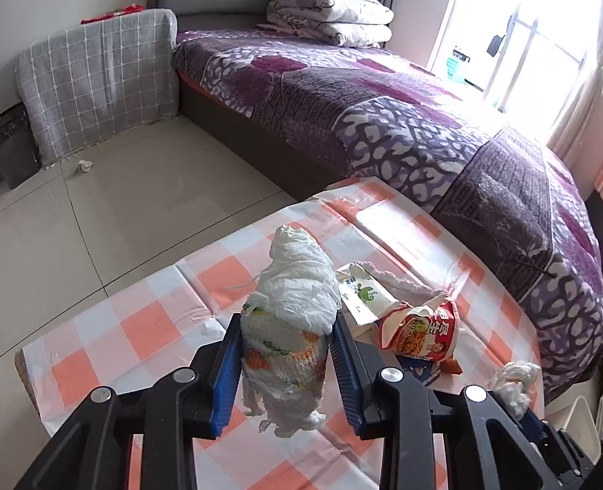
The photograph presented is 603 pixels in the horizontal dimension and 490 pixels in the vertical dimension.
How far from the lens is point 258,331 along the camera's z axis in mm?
104

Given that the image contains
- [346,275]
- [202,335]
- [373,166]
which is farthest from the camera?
[373,166]

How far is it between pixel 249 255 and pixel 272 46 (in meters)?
1.007

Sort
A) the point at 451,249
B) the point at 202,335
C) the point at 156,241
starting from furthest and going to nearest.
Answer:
the point at 156,241, the point at 451,249, the point at 202,335

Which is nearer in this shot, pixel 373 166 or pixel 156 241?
pixel 373 166

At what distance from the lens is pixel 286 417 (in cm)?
10.7

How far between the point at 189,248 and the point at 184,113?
767mm

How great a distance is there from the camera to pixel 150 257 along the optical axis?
0.629 metres

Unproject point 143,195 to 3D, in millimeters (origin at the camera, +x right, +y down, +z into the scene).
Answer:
(-477, -154, 757)

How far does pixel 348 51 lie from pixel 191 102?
83.2 centimetres

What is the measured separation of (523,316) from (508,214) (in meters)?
0.193

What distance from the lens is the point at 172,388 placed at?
2.61 inches

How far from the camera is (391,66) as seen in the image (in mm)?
1179

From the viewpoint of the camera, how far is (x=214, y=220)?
29.39 inches

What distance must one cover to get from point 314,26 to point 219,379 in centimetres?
167.3

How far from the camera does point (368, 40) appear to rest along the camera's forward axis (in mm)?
1353

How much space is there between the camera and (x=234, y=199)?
815 mm

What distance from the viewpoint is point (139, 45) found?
0.752m

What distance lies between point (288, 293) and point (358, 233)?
32.5 cm

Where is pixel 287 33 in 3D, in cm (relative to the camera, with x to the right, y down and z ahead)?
(-6.3, -121.3, 130.1)

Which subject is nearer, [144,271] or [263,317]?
[263,317]

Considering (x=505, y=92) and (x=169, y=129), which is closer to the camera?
(x=169, y=129)

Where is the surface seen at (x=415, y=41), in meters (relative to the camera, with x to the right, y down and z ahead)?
(1.016, -1.773, 1.870)
